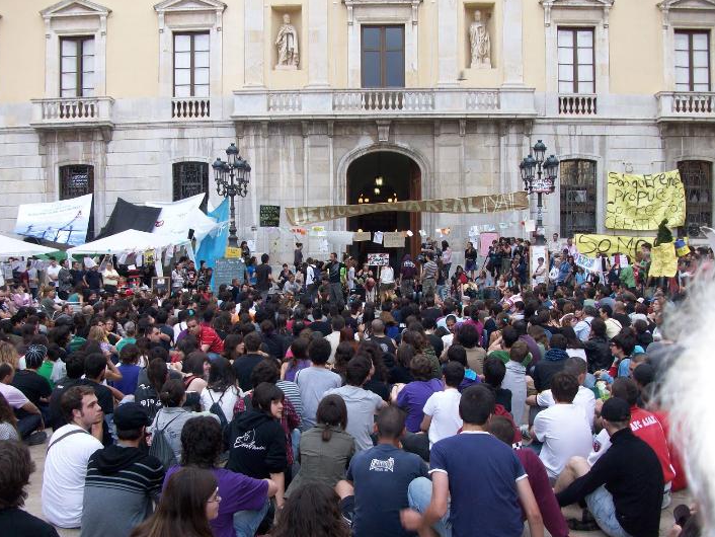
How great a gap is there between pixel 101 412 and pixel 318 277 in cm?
1589

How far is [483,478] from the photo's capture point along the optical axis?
16.2 feet

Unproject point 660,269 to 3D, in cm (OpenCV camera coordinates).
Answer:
(671, 1, 1872)

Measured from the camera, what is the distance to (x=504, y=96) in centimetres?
2731

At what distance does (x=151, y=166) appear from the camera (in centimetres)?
2843

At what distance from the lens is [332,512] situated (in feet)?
12.2

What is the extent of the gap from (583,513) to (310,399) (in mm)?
2563

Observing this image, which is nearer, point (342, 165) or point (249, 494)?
point (249, 494)

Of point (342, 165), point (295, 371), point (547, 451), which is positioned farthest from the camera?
point (342, 165)

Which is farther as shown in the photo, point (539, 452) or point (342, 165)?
point (342, 165)

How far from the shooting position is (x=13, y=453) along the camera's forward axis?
4.00 m

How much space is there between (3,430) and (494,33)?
80.6 ft

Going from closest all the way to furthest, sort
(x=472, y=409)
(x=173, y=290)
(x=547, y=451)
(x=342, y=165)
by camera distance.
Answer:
1. (x=472, y=409)
2. (x=547, y=451)
3. (x=173, y=290)
4. (x=342, y=165)

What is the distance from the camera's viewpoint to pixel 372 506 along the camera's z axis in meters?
5.34

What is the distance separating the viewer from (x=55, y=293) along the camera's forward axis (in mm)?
19860

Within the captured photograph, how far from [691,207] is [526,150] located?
5956 mm

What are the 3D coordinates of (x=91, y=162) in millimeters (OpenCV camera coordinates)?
(-8985, -3577, 28605)

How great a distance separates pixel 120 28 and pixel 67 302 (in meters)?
13.5

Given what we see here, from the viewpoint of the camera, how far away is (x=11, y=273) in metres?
23.9

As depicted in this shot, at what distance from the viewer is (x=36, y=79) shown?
29039 millimetres

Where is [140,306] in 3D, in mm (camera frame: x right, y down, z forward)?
(-4118, 720, 16048)

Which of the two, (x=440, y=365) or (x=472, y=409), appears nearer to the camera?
(x=472, y=409)

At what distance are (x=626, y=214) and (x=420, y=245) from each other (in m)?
6.74
